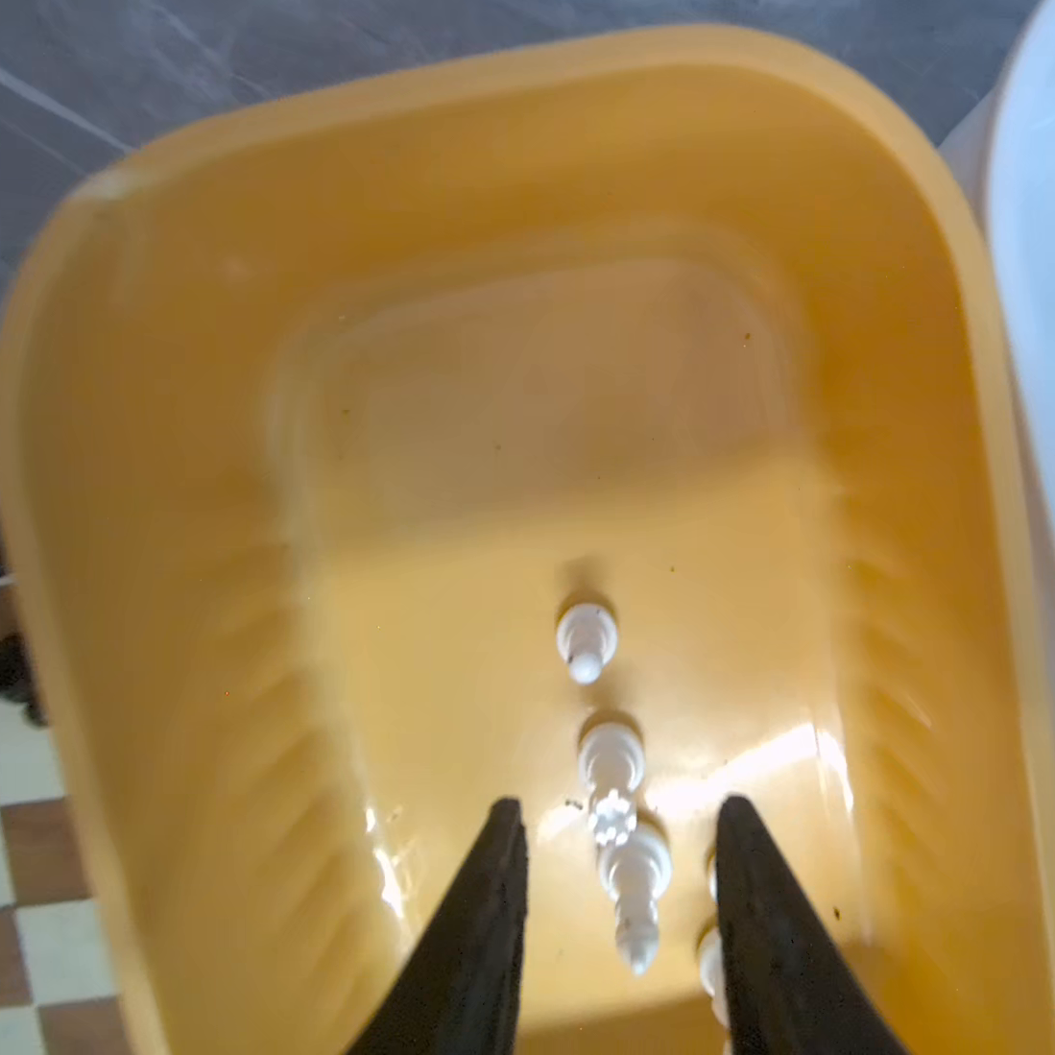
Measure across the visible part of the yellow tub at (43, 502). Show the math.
Actual size ≈ 16.5 cm
Edge pixels: (51, 715), (1035, 499)
Size in pixels = √((1035 − 51)² + (715 − 499)²) = 1007 px
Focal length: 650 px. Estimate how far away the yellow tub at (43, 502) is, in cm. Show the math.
Depth = focal length × actual size / size in pixels = 650 × 16.5 / 1007 = 10.7 cm
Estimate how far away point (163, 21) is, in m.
0.16
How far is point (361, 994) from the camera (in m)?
0.17
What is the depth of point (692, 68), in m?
0.10
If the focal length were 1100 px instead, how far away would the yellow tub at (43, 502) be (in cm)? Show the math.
Depth = focal length × actual size / size in pixels = 1100 × 16.5 / 1007 = 18.0 cm
